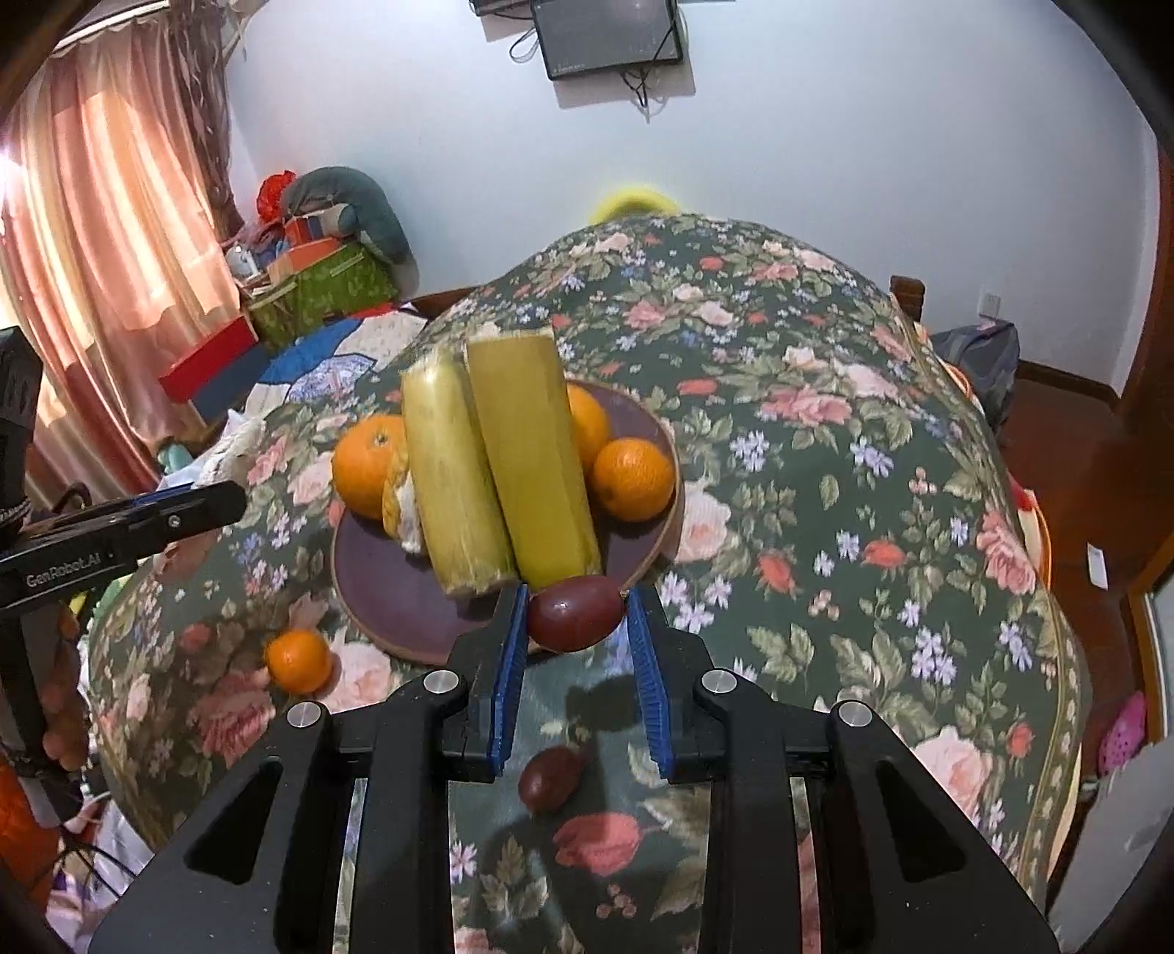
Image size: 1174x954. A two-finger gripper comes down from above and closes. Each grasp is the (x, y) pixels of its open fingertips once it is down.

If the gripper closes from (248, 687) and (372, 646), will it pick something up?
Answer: Yes

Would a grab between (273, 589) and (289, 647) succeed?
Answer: No

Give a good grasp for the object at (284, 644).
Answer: [[250, 691], [367, 634]]

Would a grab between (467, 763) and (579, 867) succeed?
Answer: No

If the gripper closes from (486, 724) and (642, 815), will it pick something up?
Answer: Yes

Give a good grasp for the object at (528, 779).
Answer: [[506, 752], [602, 808]]

